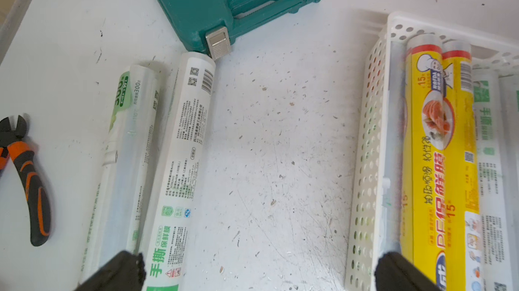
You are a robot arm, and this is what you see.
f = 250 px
> To lose sight of the clearer roll as quickly as possible by panning, which way should the camera go, left or right?
Right
> Excluding the object nearer the left edge of the view, which one remains, the barcode or the clearer roll?
The barcode
